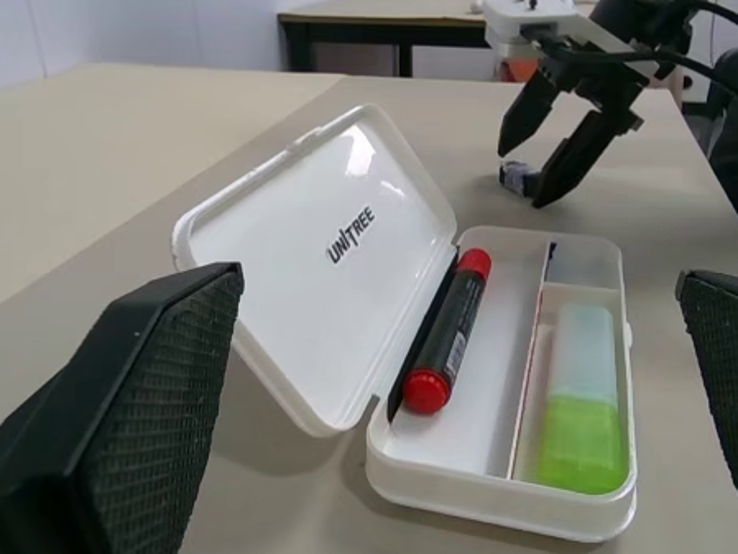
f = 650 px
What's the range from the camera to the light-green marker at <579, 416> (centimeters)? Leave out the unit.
22.4
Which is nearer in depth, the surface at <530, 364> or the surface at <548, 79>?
surface at <530, 364>
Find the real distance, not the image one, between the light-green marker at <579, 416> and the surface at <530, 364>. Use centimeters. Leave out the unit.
4.6
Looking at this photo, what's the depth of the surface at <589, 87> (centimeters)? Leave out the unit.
38.7
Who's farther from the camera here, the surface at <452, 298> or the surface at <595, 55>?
surface at <595, 55>
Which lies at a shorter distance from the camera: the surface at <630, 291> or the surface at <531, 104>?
surface at <630, 291>
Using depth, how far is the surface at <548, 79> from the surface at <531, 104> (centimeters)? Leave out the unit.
2.4
